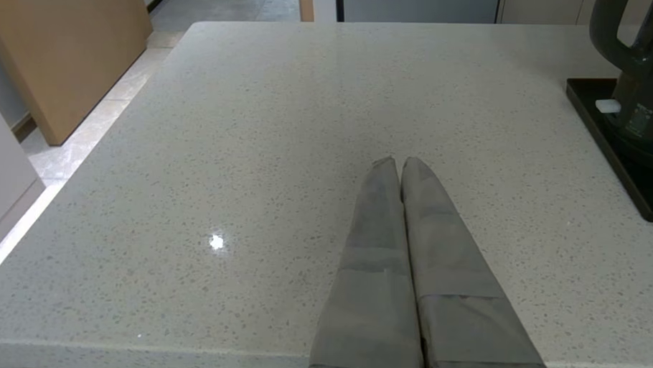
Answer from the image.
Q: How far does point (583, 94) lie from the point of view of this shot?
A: 55.1 centimetres
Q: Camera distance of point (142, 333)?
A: 35.2 centimetres
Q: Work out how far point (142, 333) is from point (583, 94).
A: 54.3 centimetres
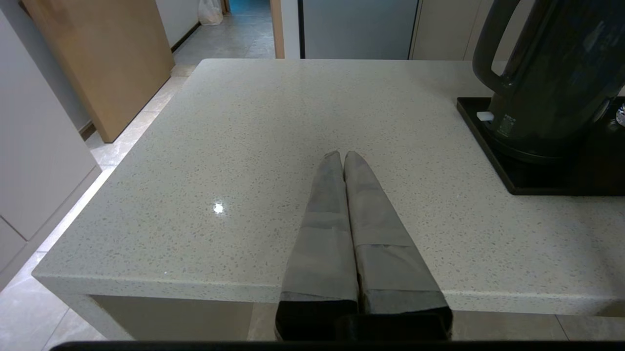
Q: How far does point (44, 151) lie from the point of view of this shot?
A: 151.0 centimetres
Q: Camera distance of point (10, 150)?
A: 135.4 centimetres
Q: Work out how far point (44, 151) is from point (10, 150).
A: 15.7 centimetres
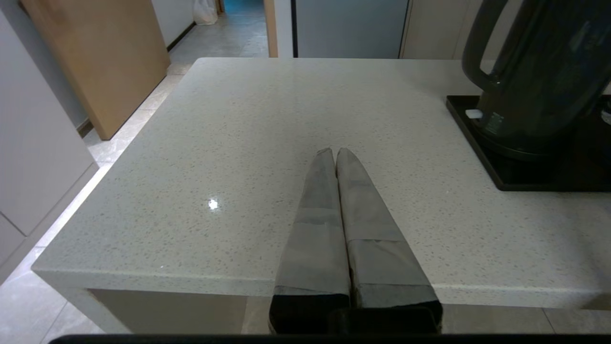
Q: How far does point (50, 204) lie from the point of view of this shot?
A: 158.5 centimetres
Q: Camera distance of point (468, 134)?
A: 50.7 centimetres
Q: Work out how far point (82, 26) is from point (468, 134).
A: 225.0 centimetres
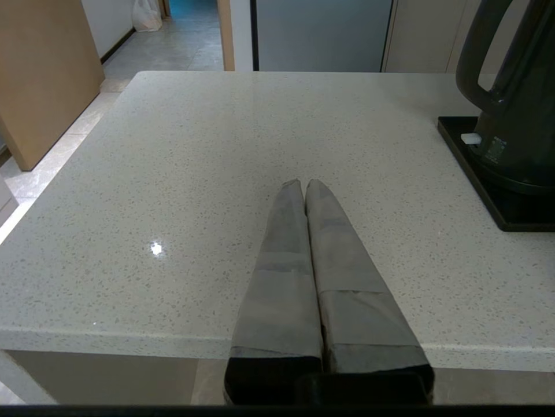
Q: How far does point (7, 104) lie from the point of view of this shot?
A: 189.4 centimetres
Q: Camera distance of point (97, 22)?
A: 322.1 centimetres
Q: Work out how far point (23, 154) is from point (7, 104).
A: 27.7 centimetres
